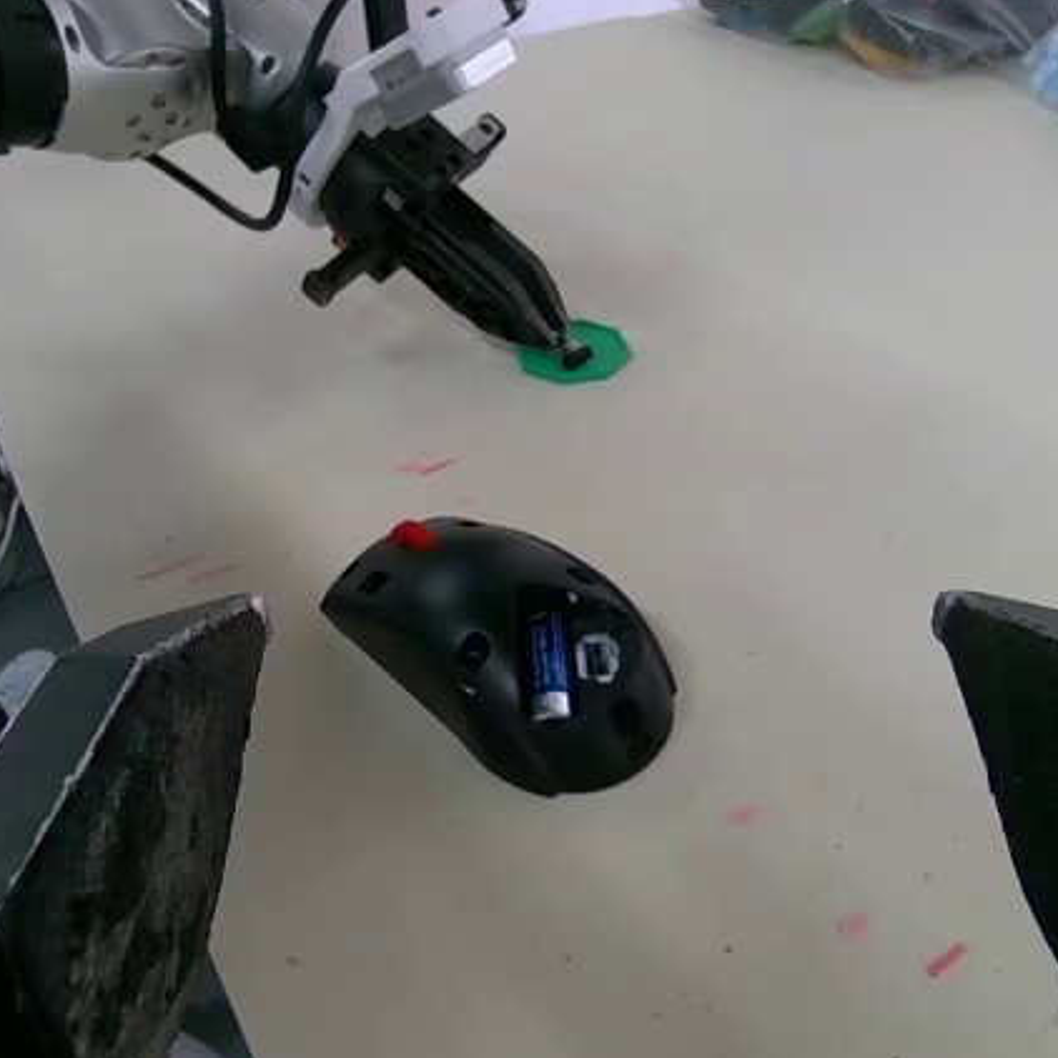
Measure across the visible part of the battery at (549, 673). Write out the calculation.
Real span ≈ 2.8 cm
Opposite edges: (548, 612), (551, 717)
Apparent span = sqrt((551 - 548)^2 + (717 - 612)^2) = 105 px
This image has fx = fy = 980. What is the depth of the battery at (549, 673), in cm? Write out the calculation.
Depth = focal length * real span / apparent span = 980 * 2.8 / 105 = 26.1 cm
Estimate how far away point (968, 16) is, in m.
0.685
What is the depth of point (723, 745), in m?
0.257
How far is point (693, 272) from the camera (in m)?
0.469
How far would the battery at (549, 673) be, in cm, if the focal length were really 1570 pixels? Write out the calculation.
Depth = focal length * real span / apparent span = 1570 * 2.8 / 105 = 41.9 cm
